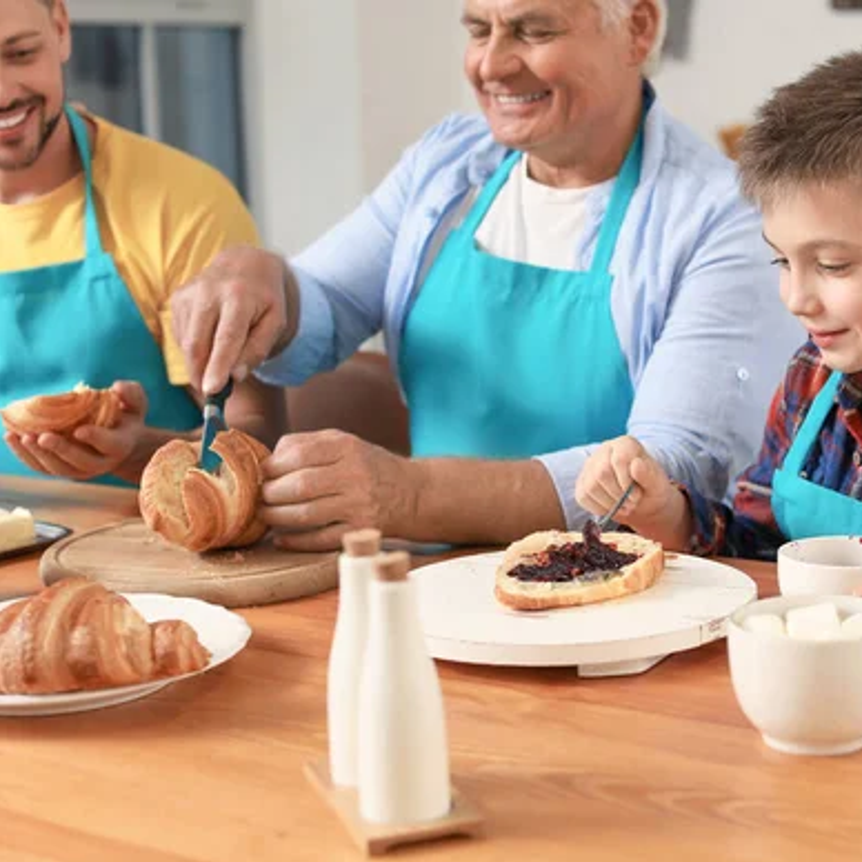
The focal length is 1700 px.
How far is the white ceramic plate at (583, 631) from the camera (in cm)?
131.8
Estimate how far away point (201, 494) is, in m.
1.574
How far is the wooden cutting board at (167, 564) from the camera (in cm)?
155.2
